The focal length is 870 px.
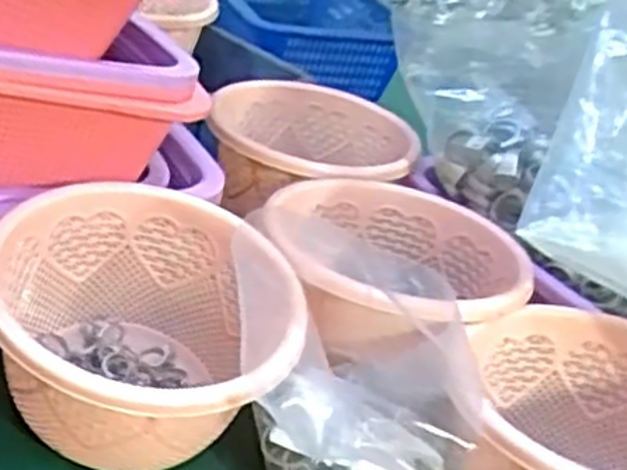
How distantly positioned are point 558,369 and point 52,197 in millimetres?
281

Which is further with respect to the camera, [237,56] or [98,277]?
[237,56]

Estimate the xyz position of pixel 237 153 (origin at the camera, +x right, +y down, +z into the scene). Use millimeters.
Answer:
(-50, -53, 565)

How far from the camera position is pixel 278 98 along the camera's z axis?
66.6 cm

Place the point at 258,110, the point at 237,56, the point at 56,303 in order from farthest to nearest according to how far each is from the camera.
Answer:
1. the point at 237,56
2. the point at 258,110
3. the point at 56,303

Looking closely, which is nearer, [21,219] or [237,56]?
[21,219]

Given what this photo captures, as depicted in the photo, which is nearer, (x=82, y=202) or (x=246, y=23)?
(x=82, y=202)

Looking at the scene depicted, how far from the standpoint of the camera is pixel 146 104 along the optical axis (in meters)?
0.428

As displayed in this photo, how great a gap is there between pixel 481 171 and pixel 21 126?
279mm

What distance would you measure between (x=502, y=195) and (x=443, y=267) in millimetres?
57

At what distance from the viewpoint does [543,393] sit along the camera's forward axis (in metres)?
0.481

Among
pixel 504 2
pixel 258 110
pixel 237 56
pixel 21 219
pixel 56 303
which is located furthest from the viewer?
pixel 504 2

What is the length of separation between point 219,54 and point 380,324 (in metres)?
0.437

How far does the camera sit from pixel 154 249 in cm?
46.2

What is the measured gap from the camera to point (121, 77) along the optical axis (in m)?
0.417

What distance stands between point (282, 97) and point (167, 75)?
0.729ft

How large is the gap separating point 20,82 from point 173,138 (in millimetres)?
147

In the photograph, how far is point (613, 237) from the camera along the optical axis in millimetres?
425

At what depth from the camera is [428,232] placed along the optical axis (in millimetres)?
555

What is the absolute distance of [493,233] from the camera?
1.710ft

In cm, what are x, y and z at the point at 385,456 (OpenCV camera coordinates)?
(3.2, 10.0, 39.4)

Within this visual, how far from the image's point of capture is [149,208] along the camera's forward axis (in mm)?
447

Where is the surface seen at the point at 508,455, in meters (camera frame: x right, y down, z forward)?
(0.079, 0.090, 0.358)
